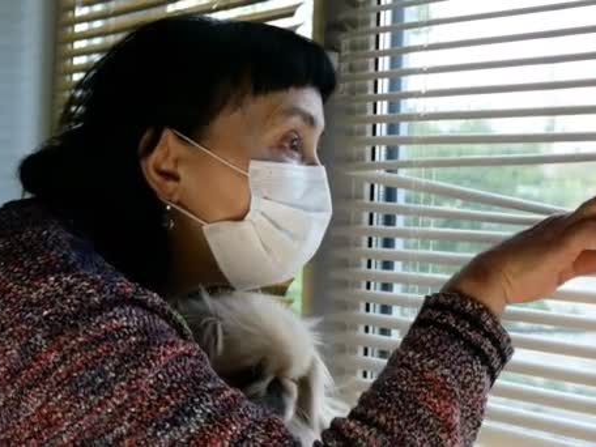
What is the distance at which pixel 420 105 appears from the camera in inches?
48.8

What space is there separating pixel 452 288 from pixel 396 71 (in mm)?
541

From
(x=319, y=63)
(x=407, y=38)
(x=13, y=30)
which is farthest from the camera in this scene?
(x=13, y=30)

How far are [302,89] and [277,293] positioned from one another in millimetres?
478

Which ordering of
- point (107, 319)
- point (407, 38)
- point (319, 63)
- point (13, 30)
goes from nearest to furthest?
point (107, 319) → point (319, 63) → point (407, 38) → point (13, 30)

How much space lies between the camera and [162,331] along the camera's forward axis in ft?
2.45

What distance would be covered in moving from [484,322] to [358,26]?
669 millimetres

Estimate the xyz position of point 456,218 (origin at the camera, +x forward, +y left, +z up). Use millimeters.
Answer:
(1176, -208, 6)

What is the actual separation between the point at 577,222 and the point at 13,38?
1.43 metres

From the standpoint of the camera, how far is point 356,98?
1308mm

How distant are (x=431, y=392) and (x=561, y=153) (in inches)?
18.3

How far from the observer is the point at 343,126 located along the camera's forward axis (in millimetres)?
1328

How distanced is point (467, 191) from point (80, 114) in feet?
1.61

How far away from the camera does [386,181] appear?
1.27 metres

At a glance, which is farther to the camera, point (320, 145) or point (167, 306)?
point (320, 145)

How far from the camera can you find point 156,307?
77cm

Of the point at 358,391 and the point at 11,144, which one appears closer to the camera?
the point at 358,391

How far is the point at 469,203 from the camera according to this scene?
1.19 meters

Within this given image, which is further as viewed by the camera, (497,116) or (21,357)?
(497,116)

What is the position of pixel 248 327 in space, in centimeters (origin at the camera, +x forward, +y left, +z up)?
(100, 5, -11)

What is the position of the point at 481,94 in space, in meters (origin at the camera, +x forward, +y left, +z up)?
(1.15, -0.24, 0.17)

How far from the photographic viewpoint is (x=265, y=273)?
1.09 m

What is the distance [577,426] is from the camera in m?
1.05
